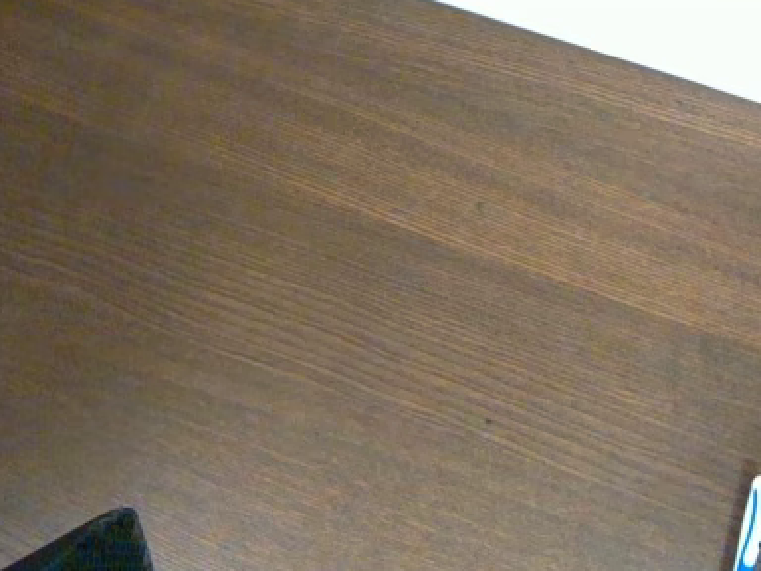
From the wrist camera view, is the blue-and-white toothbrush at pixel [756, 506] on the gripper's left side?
No.
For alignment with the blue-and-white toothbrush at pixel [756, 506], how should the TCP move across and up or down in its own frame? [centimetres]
16 cm to the right, 19 cm down.
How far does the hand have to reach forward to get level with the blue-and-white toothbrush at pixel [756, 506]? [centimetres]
21 cm.
